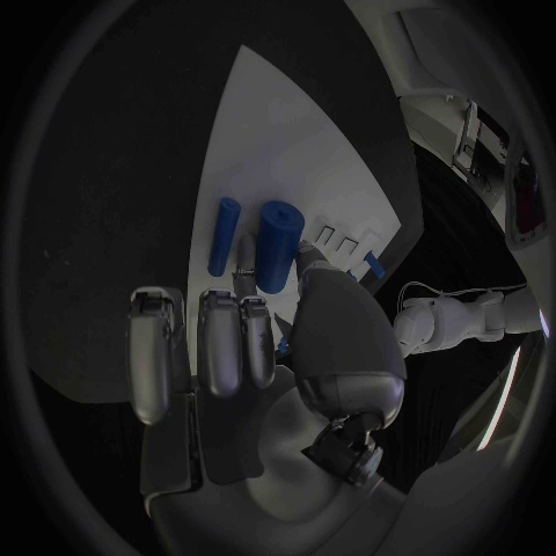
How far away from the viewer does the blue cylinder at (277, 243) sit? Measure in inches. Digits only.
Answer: 4.3
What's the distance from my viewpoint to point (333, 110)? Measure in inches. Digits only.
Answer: 3.4
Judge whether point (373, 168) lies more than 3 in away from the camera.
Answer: yes
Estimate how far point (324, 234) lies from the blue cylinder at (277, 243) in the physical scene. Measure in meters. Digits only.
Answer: 0.070
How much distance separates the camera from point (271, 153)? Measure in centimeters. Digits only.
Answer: 9.2
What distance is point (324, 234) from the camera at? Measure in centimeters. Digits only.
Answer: 15.4
